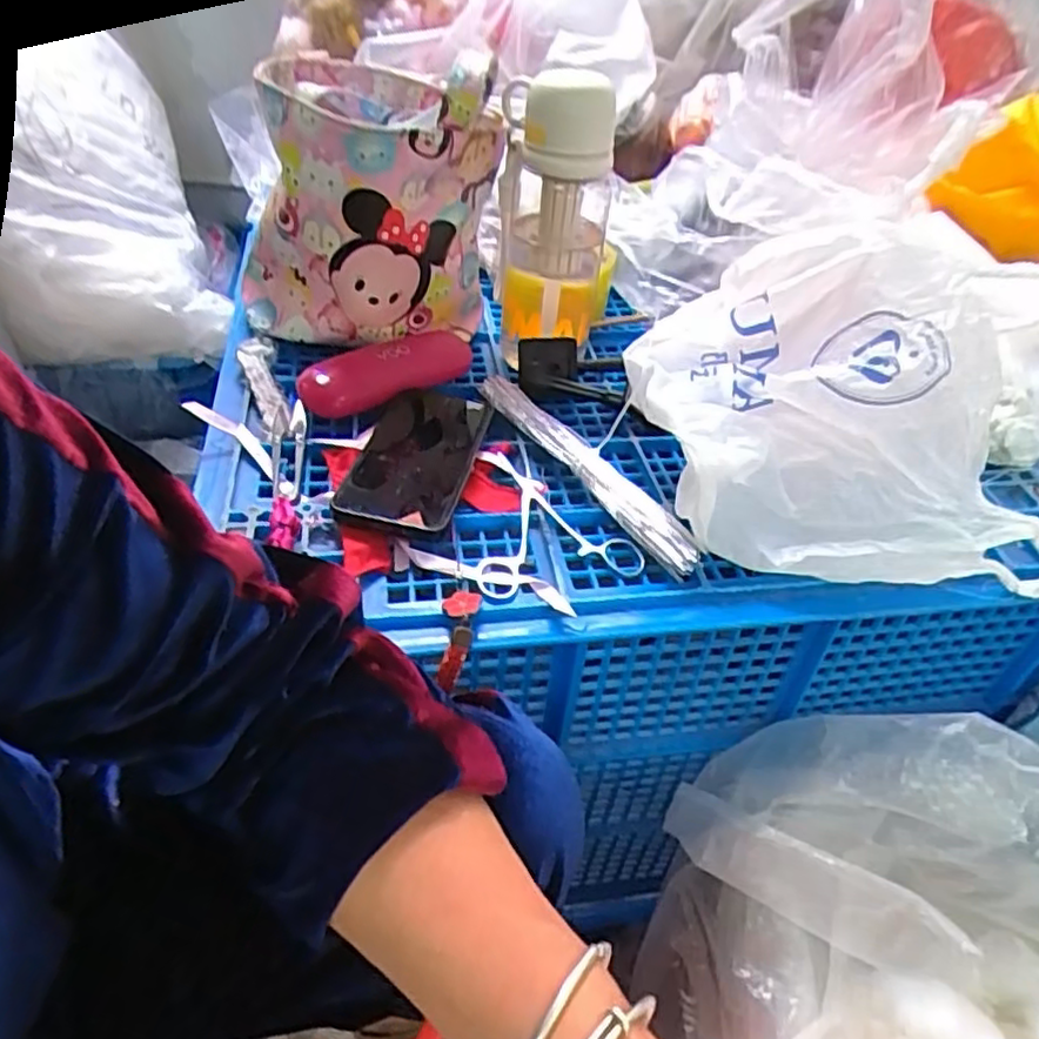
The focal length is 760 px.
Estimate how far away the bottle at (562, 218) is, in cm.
62.7
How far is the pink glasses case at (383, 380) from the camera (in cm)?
62.1
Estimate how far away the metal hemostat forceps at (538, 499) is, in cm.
53.7
